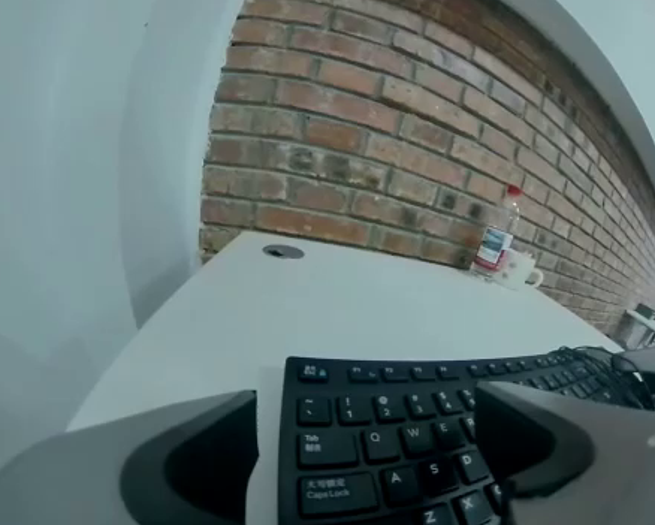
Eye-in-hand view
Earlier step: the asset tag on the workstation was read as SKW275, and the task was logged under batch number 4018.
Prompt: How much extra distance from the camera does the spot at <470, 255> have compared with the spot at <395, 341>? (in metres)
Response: 0.289

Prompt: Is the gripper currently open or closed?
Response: The gripper is open.

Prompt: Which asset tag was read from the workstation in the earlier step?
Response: SKW275

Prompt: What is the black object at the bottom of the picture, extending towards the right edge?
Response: It is a black computer keyboard.

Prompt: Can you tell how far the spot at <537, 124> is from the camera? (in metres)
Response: 0.377

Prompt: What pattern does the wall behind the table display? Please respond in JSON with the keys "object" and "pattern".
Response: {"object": "wall", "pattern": "rows of bricks"}

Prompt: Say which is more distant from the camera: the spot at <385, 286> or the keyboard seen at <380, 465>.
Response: spot at <385, 286>

